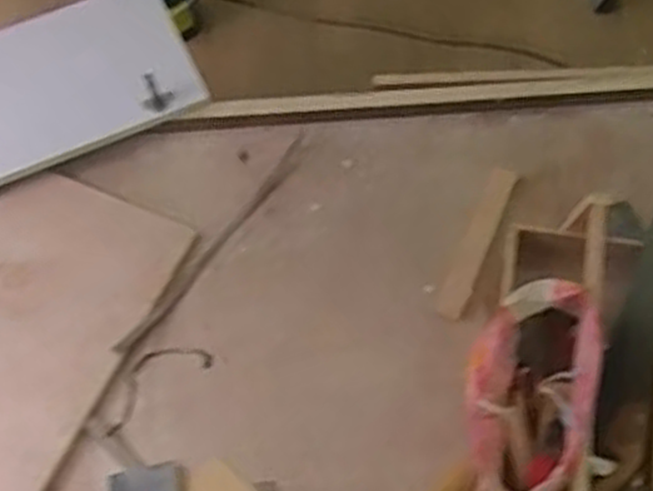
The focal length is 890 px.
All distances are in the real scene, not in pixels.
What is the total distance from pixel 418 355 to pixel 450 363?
0.059 metres

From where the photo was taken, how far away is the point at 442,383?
1.463 m

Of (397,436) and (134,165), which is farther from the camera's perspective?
(134,165)

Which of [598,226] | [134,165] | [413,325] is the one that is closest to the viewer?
[598,226]

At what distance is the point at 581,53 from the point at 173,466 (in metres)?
1.441

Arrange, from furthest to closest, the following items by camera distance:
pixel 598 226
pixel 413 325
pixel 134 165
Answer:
1. pixel 134 165
2. pixel 413 325
3. pixel 598 226

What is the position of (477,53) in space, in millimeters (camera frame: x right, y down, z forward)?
(382, -486, 2230)

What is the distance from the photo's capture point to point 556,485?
121.6cm

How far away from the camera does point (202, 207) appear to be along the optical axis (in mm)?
1647

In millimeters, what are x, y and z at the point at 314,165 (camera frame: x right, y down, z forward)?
(-21, -148, 1663)

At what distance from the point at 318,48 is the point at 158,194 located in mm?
792

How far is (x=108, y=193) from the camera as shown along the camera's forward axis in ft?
5.524

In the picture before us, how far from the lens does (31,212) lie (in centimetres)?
167.8

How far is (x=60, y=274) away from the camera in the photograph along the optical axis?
64.63 inches

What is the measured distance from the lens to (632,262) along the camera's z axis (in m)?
1.497

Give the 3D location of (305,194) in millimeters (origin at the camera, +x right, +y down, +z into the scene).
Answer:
(-37, -94, 1652)

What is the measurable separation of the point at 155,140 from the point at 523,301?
78.3 cm

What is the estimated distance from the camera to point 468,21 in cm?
226.6

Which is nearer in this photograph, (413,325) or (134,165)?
(413,325)

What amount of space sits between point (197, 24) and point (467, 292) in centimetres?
112.8

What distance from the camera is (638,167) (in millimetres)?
1625

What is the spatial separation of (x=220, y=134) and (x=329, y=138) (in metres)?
0.206

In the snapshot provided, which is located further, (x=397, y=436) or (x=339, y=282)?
(x=339, y=282)
